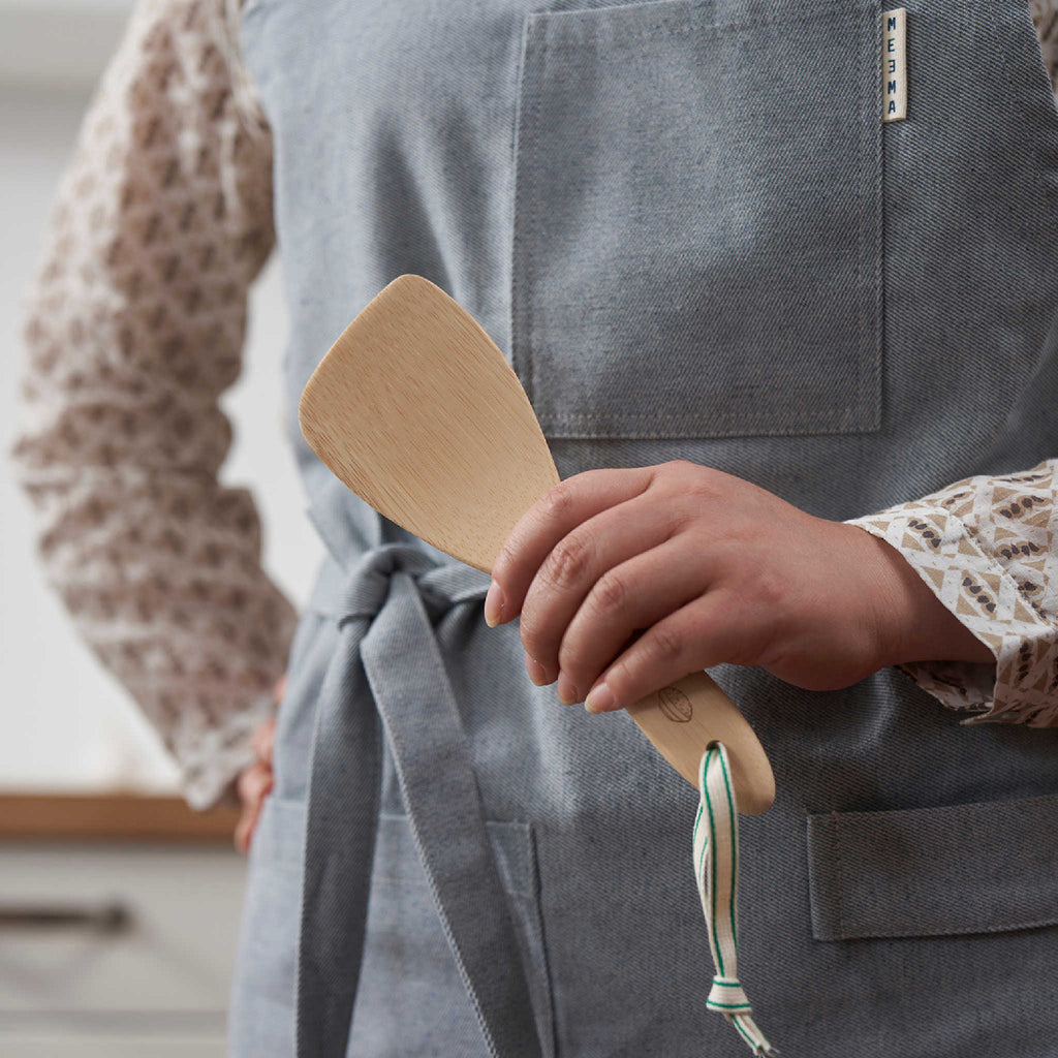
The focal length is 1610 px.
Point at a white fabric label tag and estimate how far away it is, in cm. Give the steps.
Position in the image: (894, 64)
Endpoints: (894, 121), (897, 7)
Size in the image = sqrt((897 - 894)^2 + (121 - 7)^2) = 114 px
True size: about 4.0 cm
Distance from the camera = focal length * true size / size in the image = 1610 * 4.0 / 114 = 56.5 cm
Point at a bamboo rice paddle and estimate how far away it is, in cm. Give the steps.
Position in the image: (476, 478)
Endpoints: (349, 325), (764, 808)
Size in the image = sqrt((764 - 349)^2 + (808 - 325)^2) = 637 px
True size: about 21.2 cm
Distance from the camera = focal length * true size / size in the image = 1610 * 21.2 / 637 = 53.6 cm
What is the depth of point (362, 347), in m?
0.532
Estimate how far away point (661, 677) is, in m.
0.490
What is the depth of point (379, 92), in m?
0.645
